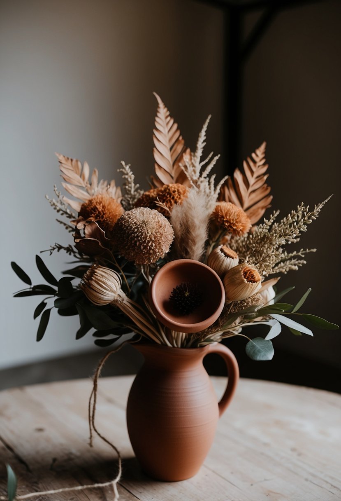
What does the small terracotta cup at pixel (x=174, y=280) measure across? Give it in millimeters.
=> 100 millimeters
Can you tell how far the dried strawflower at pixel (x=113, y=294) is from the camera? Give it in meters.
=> 1.035 meters
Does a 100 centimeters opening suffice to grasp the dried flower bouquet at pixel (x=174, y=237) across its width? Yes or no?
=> yes
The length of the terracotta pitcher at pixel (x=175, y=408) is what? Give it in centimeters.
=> 18.8 centimeters
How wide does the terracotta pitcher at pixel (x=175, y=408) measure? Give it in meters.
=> 0.129 meters
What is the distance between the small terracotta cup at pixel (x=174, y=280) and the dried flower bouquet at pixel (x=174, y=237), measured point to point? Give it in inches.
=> 2.7 inches
